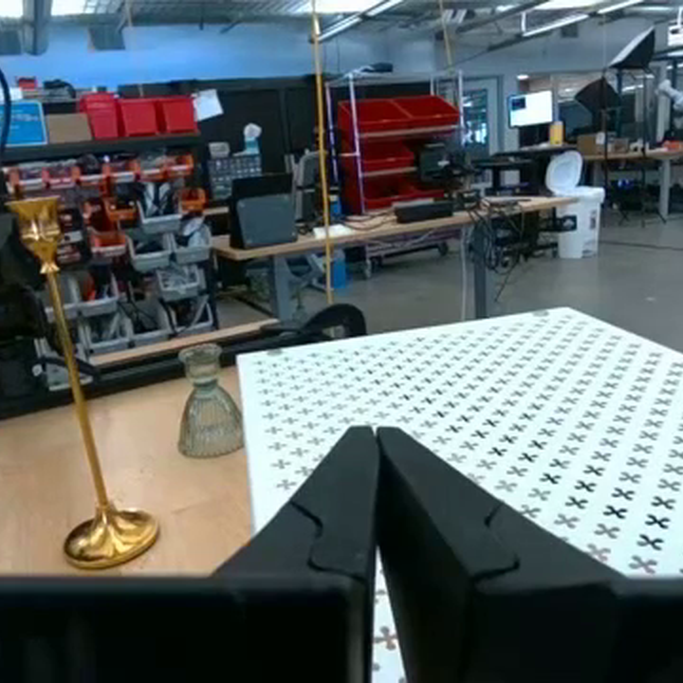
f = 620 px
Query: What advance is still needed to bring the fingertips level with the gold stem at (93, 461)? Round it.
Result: 0.28 meters
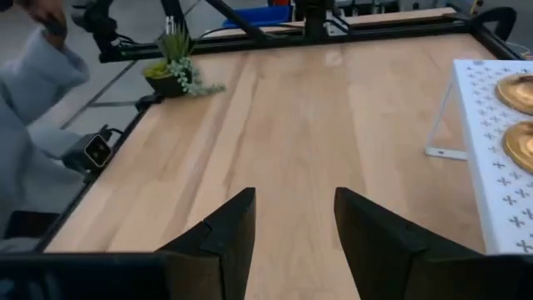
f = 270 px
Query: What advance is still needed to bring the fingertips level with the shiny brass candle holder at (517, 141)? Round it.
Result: 0.10 meters
